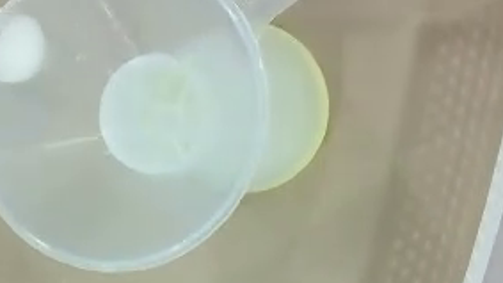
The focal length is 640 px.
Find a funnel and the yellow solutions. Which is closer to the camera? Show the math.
Funnel: at (112, 107), depth ~ 24.7 cm
Yellow solutions: at (304, 114), depth ~ 36.0 cm
Compare the depths: 24.7 < 36.0
Answer: funnel
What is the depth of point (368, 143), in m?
0.38
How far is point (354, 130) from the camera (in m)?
0.38
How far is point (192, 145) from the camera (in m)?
0.24
